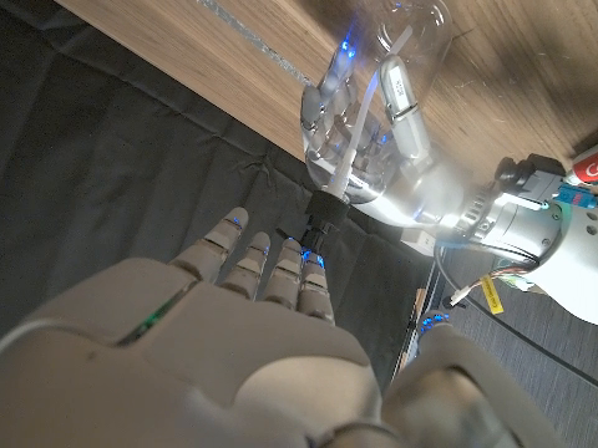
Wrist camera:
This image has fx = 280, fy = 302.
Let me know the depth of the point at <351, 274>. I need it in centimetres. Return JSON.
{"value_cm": 87.1}

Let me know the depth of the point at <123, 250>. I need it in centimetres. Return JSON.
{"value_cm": 53.9}

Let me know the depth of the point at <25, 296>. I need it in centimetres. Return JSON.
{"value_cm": 46.2}

